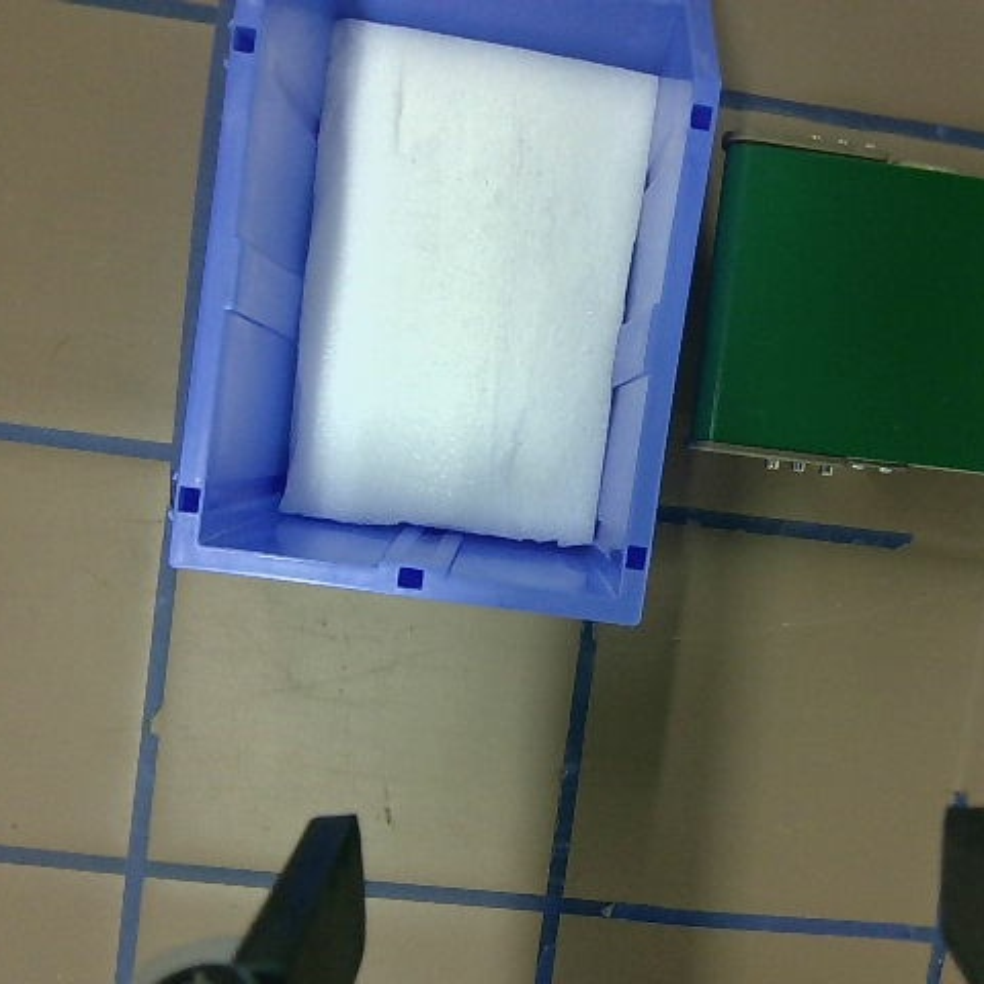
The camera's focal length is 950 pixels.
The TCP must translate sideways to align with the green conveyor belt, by 0.16 m to the right.
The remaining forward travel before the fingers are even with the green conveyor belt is 0.34 m.
